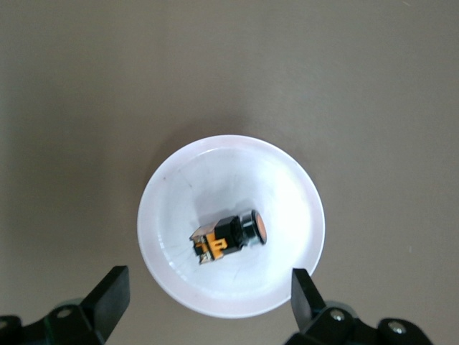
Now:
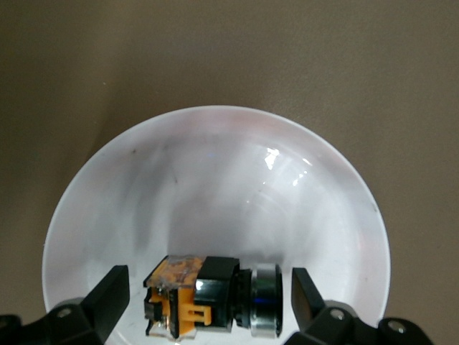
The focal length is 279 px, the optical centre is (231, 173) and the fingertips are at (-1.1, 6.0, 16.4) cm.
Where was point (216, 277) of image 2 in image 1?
[223, 224]
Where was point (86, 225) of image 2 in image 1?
[154, 223]
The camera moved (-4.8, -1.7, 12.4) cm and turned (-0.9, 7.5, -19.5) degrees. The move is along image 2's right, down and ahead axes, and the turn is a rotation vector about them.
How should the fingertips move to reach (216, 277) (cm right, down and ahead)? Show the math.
Match in image 1: (223, 224)
Lens distortion: small
Without the rotation = (223, 224) rotated by (0.9, -7.5, 19.5) degrees = (171, 208)
Parallax in y = 208 - 277 = -69 px
Pixels from centre = 208 - 173 = 35 px
Depth = (focal length × move down - pixels from centre × move ahead) / parallax = (279 × (-1.7) - 35 × 12.4) / (-69) = (-474.3 - 434) / (-69) = -908.3 / (-69) = 13.2 cm
Right of the camera = (x - centre x) × depth / focal length = (216 - 231) × 13.2 / 279 = -0.7 cm
Down from the camera = (y - centre y) × depth / focal length = (277 - 173) × 13.2 / 279 = 4.9 cm
From the fingertips = (right, down, depth) - fingertips = (-0.7, 4.9, 13.2) - (-1.1, 6.0, 16.4) = (0.4, -1.1, -3.2) cm
Is that point where the fingertips would close? maybe
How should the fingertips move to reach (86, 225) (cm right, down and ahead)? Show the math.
Match in image 1: (154, 223)
Lens distortion: small
Without the rotation = (154, 223) rotated by (0.9, -7.5, 19.5) degrees = (101, 185)
Parallax in y = 185 - 225 = -40 px
Pixels from centre = 185 - 173 = 12 px
Depth = (focal length × move down - pixels from centre × move ahead) / parallax = (279 × (-1.7) - 12 × 12.4) / (-40) = (-474.3 - 148.8) / (-40) = -623.1 / (-40) = 15.6 cm
Right of the camera = (x - centre x) × depth / focal length = (86 - 231) × 15.6 / 279 = -8.1 cm
Down from the camera = (y - centre y) × depth / focal length = (225 - 173) × 15.6 / 279 = 2.9 cm
From the fingertips = (right, down, depth) - fingertips = (-8.1, 2.9, 15.6) - (-1.1, 6.0, 16.4) = (-7.0, -3.1, -0.8) cm
Is that point where the fingertips would close? no
